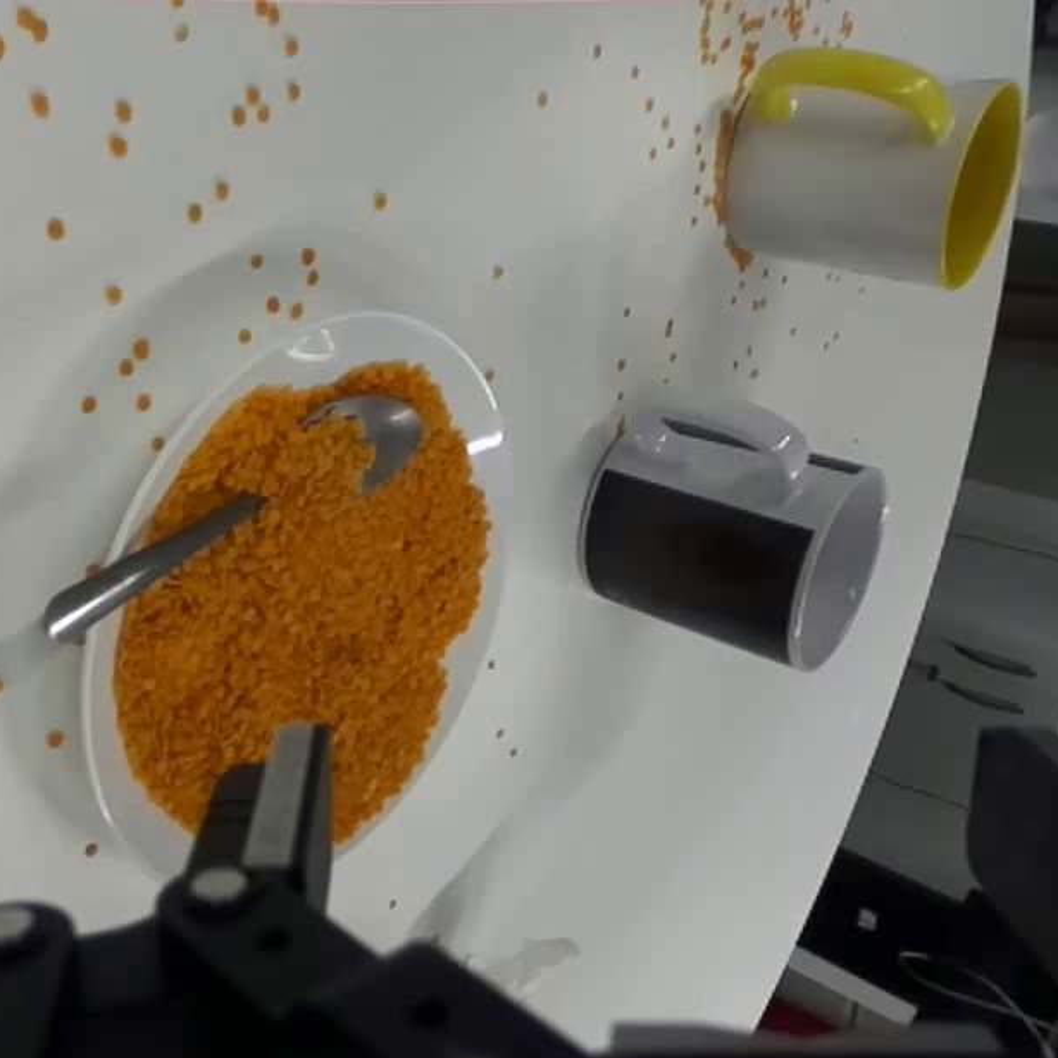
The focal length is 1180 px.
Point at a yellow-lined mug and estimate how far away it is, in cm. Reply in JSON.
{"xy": [846, 190], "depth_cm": 47.6}
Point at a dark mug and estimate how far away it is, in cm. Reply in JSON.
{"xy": [709, 535], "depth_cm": 46.8}
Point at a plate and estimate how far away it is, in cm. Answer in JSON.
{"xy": [309, 350], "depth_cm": 32.7}
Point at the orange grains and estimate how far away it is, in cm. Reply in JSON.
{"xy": [295, 636], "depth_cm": 36.1}
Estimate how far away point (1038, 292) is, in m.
2.73
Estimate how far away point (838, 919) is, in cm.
207.4
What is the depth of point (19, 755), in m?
0.31
